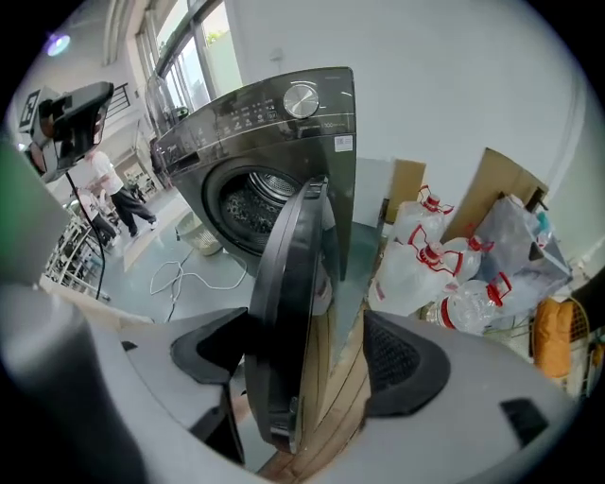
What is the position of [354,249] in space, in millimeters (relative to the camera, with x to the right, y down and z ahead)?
(342, 60, 948)

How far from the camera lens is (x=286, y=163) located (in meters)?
0.321

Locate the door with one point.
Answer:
[293,283]

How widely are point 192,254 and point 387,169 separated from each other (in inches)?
65.67

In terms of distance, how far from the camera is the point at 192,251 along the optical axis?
115.0 cm

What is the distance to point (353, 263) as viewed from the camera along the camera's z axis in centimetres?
88.0

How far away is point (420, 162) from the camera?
70.5 centimetres

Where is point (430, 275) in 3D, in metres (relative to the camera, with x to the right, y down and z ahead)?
(0.408, 0.115, 0.369)

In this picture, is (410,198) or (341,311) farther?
(410,198)

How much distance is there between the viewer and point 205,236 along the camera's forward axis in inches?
38.36

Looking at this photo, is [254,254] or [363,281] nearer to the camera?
[254,254]

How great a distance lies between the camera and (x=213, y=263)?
1.033m

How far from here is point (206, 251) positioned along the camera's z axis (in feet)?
3.458

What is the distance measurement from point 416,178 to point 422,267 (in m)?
0.727

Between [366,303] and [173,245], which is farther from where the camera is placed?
[173,245]

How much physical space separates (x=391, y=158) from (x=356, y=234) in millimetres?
592

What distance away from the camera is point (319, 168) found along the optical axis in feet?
1.070

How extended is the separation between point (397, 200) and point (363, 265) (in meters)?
0.559

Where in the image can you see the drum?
(250, 204)
